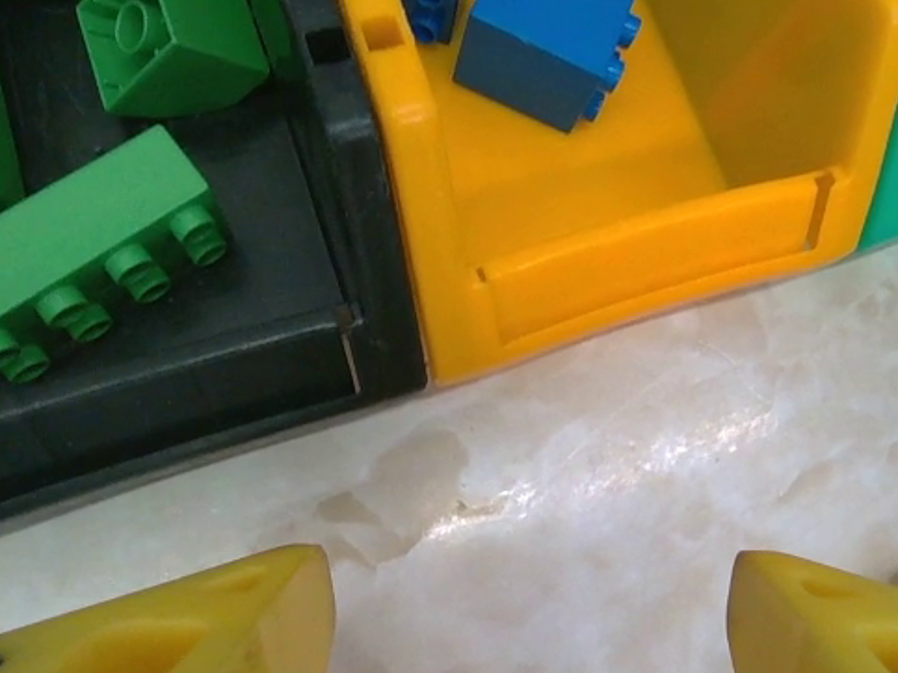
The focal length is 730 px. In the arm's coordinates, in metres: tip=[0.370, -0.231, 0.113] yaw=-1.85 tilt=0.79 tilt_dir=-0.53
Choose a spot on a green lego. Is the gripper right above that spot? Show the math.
Green lego: at (36, 276)
Going straight down, the gripper lands at: (435, 566)
Error right in the image ≈ -0.090 m
Error up in the image ≈ 0.057 m
Image right, in the arm's axes = (cos(yaw), sin(yaw)) = (cos(-1.85), sin(-1.85)) = (-0.276, -0.961)
Image up, in the arm's axes = (-sin(yaw), cos(yaw)) = (0.961, -0.276)
Move = error right * image right + error up * image up = -0.090 * (-0.276, -0.961) + 0.057 * (0.961, -0.276) = (0.080, 0.071) m
Target = tip + move = (0.370, -0.231) + (0.080, 0.071) = (0.450, -0.160) m
Distance to move = sqrt(0.080^2 + 0.071^2) = 0.107 m
Lined up (within 0.02 m)? 0.107 >= 0.02, so no
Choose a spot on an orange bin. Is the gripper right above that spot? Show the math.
Orange bin: at (726, 171)
Going straight down, the gripper lands at: (435, 566)
Error right in the image ≈ 0.083 m
Error up in the image ≈ 0.115 m
Image right, in the arm's axes = (cos(yaw), sin(yaw)) = (cos(-1.85), sin(-1.85)) = (-0.276, -0.961)
Image up, in the arm's axes = (-sin(yaw), cos(yaw)) = (0.961, -0.276)
Move = error right * image right + error up * image up = 0.083 * (-0.276, -0.961) + 0.115 * (0.961, -0.276) = (0.088, -0.112) m
Target = tip + move = (0.370, -0.231) + (0.088, -0.112) = (0.458, -0.343) m
Distance to move = sqrt(0.088^2 + (-0.112)^2) = 0.142 m
Lined up (within 0.02 m)? 0.142 >= 0.02, so no
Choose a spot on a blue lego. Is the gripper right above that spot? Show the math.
Blue lego: at (551, 23)
Going straight down, the gripper lands at: (435, 566)
Error right in the image ≈ 0.019 m
Error up in the image ≈ 0.136 m
Image right, in the arm's axes = (cos(yaw), sin(yaw)) = (cos(-1.85), sin(-1.85)) = (-0.276, -0.961)
Image up, in the arm's axes = (-sin(yaw), cos(yaw)) = (0.961, -0.276)
Move = error right * image right + error up * image up = 0.019 * (-0.276, -0.961) + 0.136 * (0.961, -0.276) = (0.125, -0.056) m
Target = tip + move = (0.370, -0.231) + (0.125, -0.056) = (0.495, -0.287) m
Distance to move = sqrt(0.125^2 + (-0.056)^2) = 0.137 m
Lined up (within 0.02 m)? 0.137 >= 0.02, so no
